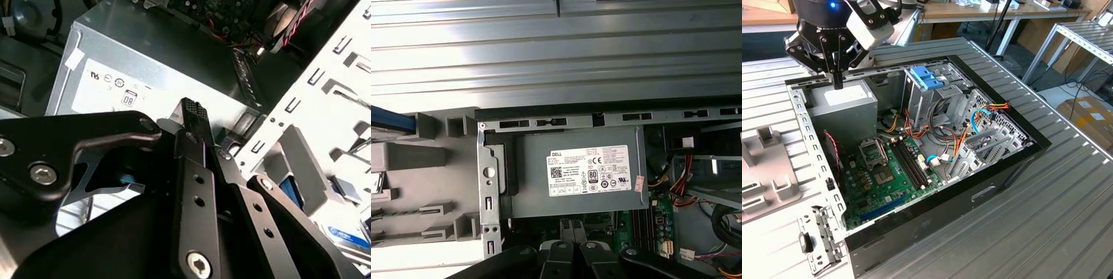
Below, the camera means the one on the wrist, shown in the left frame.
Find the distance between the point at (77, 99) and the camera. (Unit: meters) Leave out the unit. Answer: 0.211
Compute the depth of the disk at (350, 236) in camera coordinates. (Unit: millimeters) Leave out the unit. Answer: 353
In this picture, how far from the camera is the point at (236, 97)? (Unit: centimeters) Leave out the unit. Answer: 21.8
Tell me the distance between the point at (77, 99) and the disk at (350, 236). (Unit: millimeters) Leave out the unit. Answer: 334
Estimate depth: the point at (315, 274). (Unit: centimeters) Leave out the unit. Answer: 9.4
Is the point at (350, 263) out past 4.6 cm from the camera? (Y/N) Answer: Y
